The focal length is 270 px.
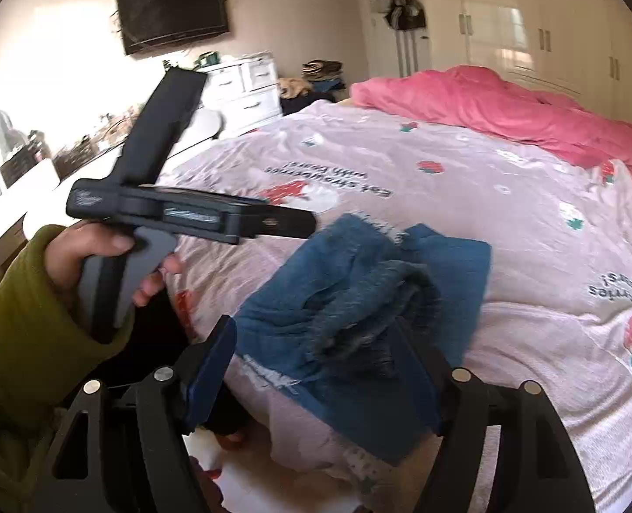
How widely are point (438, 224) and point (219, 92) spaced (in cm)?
151.8

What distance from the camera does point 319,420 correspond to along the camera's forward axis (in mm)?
182

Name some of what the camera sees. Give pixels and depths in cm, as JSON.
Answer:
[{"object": "dresser", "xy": [245, 89], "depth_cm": 139.8}]

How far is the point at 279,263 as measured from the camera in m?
0.316

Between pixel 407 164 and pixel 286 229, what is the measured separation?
1.357ft

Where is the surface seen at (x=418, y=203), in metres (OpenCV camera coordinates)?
(0.156, -0.079, 0.380)

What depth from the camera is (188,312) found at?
0.303 meters

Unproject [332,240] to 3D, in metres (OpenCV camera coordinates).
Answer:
(0.017, -0.016, 0.267)

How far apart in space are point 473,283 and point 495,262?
0.284ft

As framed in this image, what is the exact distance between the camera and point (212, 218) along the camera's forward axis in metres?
0.119

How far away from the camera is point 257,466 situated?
0.491m

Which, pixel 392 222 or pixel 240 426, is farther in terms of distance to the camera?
pixel 240 426

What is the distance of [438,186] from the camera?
1.365 ft

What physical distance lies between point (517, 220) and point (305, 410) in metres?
0.386

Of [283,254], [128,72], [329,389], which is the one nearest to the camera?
[329,389]

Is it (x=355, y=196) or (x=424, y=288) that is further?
(x=355, y=196)

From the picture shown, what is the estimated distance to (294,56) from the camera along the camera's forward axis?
192.6cm

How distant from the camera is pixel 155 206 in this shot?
0.387 feet
